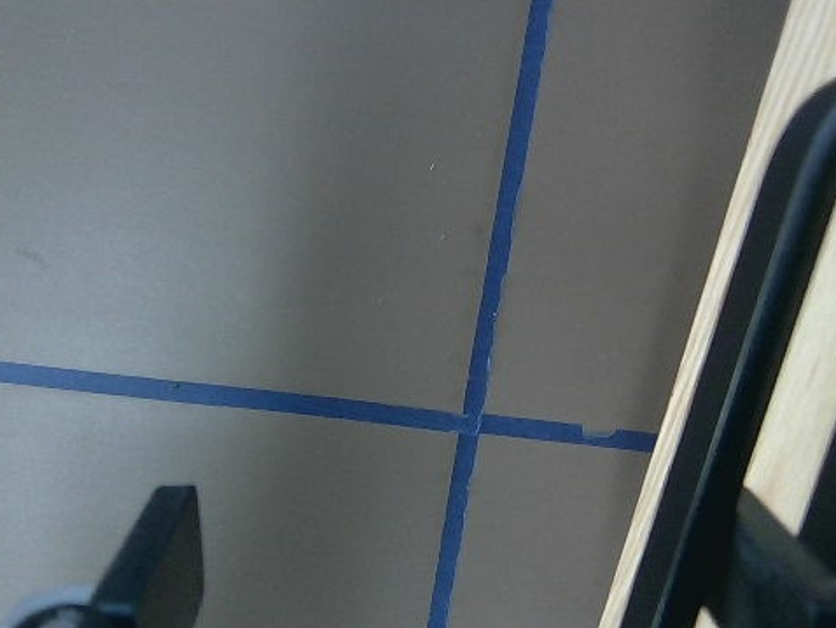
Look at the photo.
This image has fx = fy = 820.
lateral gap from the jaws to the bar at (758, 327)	right 45 mm
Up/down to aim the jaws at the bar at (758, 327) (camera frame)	up
